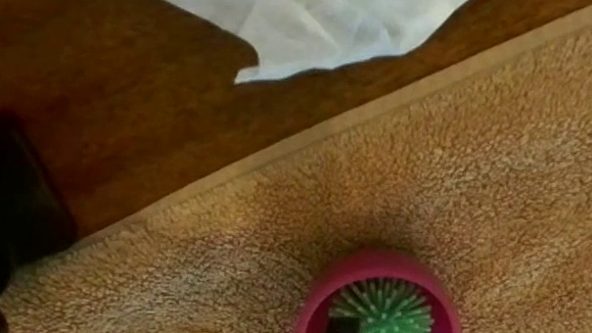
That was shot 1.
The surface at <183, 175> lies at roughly 28.8 cm from the camera.
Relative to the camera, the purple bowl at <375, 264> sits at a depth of 25.6 cm.
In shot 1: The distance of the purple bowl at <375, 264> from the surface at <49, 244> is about 12.1 cm.
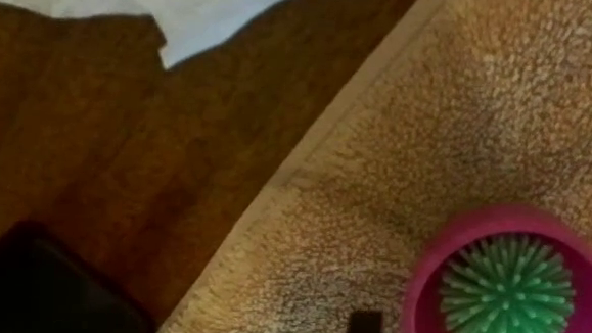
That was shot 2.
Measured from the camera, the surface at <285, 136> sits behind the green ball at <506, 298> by 3.3 cm.
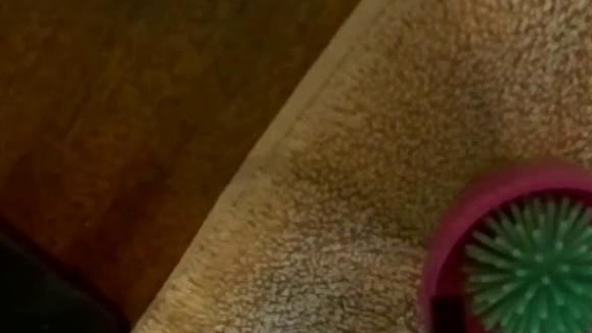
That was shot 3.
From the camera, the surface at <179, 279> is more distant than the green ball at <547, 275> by 5.4 cm.
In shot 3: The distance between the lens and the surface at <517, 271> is 15.8 cm.
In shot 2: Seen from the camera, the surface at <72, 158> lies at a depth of 23.9 cm.
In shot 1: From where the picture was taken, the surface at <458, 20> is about 25.9 cm away.
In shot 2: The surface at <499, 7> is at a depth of 20.2 cm.
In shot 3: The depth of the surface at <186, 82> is 19.5 cm.
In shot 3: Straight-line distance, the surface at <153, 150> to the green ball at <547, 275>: 10.4 cm.
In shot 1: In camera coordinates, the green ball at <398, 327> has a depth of 26.0 cm.
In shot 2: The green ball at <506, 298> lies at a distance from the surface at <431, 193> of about 4.2 cm.
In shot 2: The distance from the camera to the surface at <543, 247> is 19.3 cm.
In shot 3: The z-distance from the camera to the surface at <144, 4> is 19.1 cm.
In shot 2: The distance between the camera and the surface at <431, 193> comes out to 22.2 cm.
